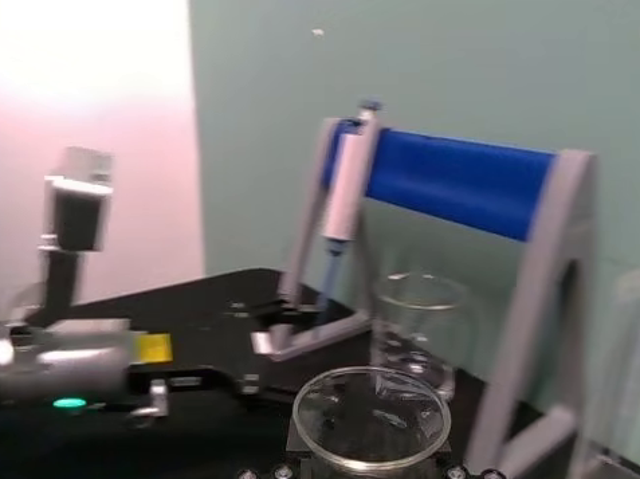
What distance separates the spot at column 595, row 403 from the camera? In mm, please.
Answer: 399
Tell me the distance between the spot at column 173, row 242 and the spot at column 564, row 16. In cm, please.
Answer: 86
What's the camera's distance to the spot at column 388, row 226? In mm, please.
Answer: 675
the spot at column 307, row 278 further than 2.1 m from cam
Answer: No
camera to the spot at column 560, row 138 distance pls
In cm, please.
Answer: 47
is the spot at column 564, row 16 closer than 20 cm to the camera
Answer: No
